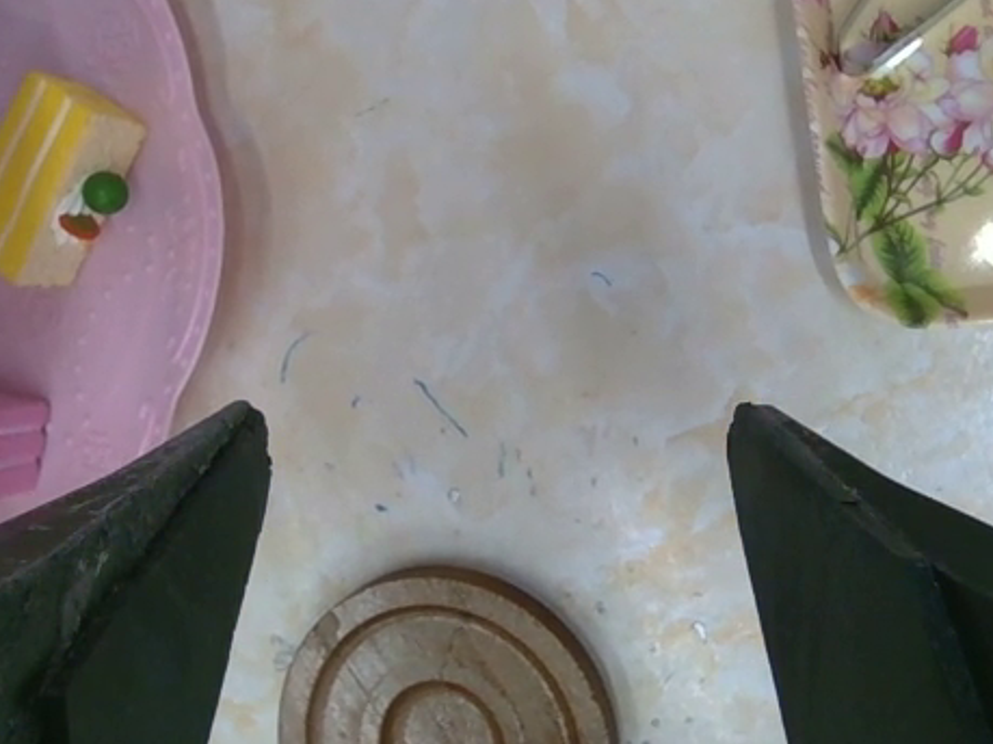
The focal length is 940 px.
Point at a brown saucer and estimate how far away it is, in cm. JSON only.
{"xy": [448, 701], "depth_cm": 29.1}
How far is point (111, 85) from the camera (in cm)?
32.7
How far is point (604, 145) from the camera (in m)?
0.286
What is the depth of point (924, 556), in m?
0.086
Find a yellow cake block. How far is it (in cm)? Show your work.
Location: (65, 139)
Endpoints: (0, 274), (93, 90)
Size in pixels = sqrt((93 - 0)^2 + (274 - 90)^2) = 206 px
Actual size ≈ 6.7 cm
Depth = focal length * actual size / size in pixels = 940 * 6.7 / 206 = 30.6 cm
